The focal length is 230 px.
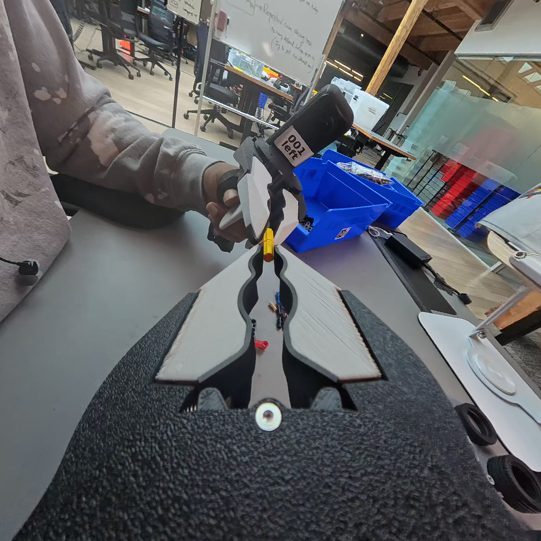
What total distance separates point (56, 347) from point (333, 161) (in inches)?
32.48

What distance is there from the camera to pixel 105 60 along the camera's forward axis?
3597 mm

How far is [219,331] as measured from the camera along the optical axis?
0.254 feet

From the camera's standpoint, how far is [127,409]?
0.057 m

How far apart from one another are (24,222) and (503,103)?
5.861 m

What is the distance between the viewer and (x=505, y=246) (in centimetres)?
34.6

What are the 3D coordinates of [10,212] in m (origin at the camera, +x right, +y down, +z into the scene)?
(-0.219, -0.049, 0.192)

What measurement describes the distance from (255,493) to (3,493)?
193 millimetres

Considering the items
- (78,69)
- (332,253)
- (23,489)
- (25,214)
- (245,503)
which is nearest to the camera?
(245,503)

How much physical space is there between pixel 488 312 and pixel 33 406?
2932 mm

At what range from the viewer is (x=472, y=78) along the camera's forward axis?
4.185 meters

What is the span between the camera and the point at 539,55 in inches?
127.83

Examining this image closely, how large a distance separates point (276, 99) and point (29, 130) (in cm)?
302.9

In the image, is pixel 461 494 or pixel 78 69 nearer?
pixel 461 494

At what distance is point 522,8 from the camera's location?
11.617 feet

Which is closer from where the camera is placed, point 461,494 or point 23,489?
point 461,494

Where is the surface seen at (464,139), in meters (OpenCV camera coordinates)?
(3.518, -2.374, 4.123)

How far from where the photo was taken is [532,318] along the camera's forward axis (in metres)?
1.455

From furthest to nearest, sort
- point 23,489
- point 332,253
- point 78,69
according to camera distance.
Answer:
point 332,253 > point 78,69 > point 23,489

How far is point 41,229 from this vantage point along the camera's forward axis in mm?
220

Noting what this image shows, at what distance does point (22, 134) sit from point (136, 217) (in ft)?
0.415

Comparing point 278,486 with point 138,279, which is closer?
point 278,486

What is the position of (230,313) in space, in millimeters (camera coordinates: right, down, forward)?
(-15, 16, 85)
